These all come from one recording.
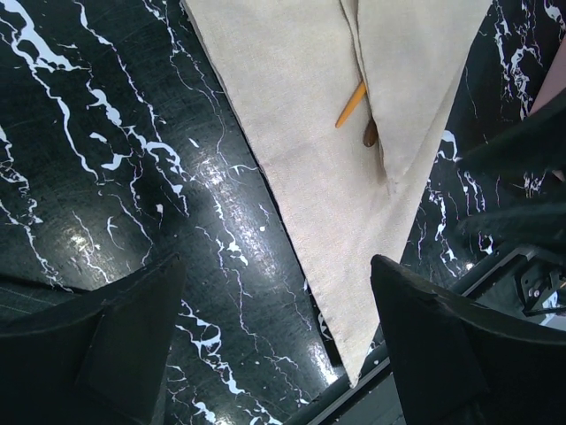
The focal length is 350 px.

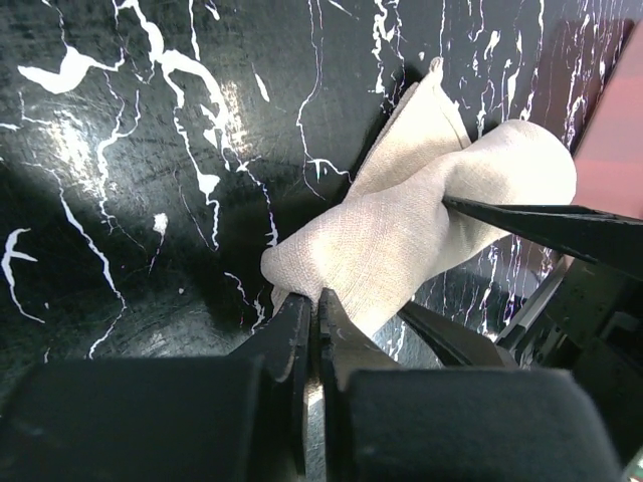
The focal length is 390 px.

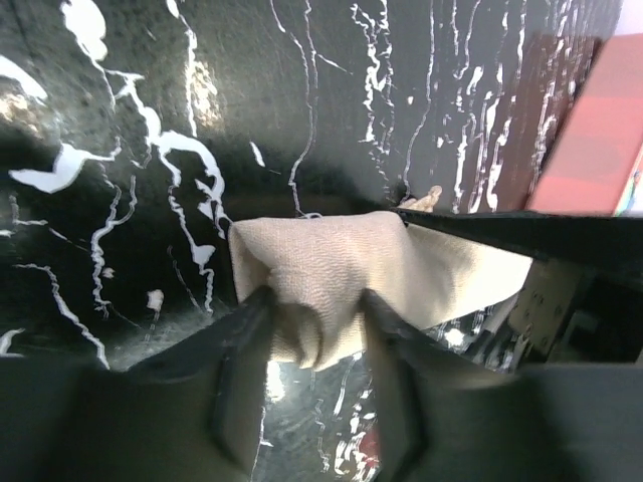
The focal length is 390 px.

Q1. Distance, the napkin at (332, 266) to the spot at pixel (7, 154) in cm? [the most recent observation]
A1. 9.7 centimetres.

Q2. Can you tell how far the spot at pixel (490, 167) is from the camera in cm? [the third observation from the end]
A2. 27.0 centimetres.

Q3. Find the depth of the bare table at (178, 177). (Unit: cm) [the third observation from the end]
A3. 27.9 centimetres.

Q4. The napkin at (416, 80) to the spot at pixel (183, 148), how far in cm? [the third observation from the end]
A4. 23.7 centimetres.

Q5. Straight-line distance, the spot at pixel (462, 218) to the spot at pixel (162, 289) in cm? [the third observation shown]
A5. 12.5 centimetres.

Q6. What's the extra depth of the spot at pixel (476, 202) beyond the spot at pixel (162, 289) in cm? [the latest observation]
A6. 19.6 centimetres.

